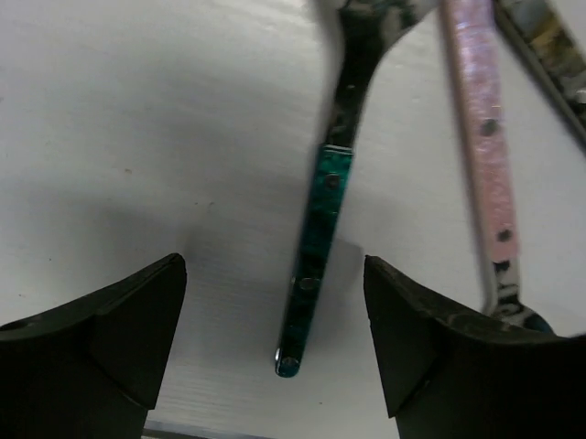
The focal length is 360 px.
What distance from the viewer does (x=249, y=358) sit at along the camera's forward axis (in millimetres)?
176

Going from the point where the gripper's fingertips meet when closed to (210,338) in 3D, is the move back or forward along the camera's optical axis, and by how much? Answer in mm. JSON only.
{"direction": "forward", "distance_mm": 20}

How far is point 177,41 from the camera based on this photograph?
0.12 m

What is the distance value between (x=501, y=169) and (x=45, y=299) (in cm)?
19.8

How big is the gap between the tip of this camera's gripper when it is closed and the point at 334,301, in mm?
37

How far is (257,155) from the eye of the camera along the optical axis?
0.441ft

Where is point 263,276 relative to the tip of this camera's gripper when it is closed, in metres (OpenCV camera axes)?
(-0.005, 0.007, 0.007)

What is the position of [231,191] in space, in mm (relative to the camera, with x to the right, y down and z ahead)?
(-21, -12, 140)

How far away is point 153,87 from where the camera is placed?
0.402 ft

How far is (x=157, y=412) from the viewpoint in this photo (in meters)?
0.19

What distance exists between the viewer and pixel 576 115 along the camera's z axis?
0.13 m

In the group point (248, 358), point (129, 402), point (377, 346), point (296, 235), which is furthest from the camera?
point (248, 358)

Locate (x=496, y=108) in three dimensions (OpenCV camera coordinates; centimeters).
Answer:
(7.6, -4.1, 12.8)

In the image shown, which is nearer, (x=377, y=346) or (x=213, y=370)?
(x=377, y=346)

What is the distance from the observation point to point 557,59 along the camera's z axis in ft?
0.40

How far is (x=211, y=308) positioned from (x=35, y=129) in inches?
3.84

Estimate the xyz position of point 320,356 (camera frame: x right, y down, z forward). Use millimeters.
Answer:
(17, 66, 178)

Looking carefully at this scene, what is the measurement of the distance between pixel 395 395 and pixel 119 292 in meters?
0.08

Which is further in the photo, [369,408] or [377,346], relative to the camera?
[369,408]

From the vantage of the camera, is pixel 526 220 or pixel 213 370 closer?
pixel 526 220

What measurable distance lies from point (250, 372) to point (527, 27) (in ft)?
0.59

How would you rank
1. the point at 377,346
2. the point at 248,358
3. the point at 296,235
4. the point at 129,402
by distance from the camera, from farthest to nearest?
the point at 248,358, the point at 296,235, the point at 377,346, the point at 129,402

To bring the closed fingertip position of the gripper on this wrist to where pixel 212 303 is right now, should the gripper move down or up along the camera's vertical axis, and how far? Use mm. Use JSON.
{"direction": "down", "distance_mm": 19}

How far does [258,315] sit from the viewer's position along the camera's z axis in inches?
6.50

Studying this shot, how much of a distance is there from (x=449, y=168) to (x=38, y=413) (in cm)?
14.5

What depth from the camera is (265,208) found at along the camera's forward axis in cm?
14.3

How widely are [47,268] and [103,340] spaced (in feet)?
0.29
